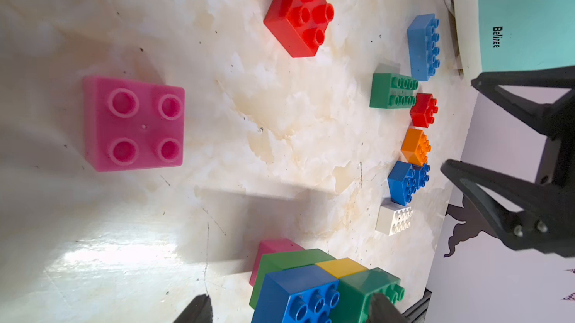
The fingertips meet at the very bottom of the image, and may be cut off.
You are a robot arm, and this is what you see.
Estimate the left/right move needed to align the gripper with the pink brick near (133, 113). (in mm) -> Left by 53 mm.
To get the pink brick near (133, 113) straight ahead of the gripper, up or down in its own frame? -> Up.
